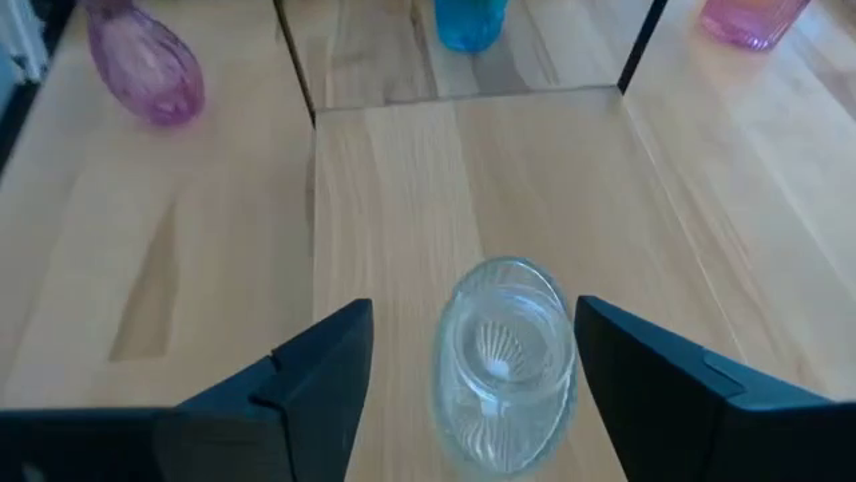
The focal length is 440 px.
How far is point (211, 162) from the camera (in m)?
0.310
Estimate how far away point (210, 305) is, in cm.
25.6
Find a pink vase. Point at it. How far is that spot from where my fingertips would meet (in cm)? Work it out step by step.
Where the fingertips would meet: at (478, 316), depth ≈ 10.9 cm
Pink vase: at (147, 64), depth ≈ 28.1 cm
Ahead = object depth − fingertip depth = 28.1 − 10.9 = 17.2 cm
Right of the fingertips ≈ -19.7 cm
Down from the fingertips ≈ -13.3 cm
Straight-line distance = √(ahead² + right² + down²) = √(17.2² + (-19.7)² + (-13.3)²) = 29.3 cm
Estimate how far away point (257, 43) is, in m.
0.378
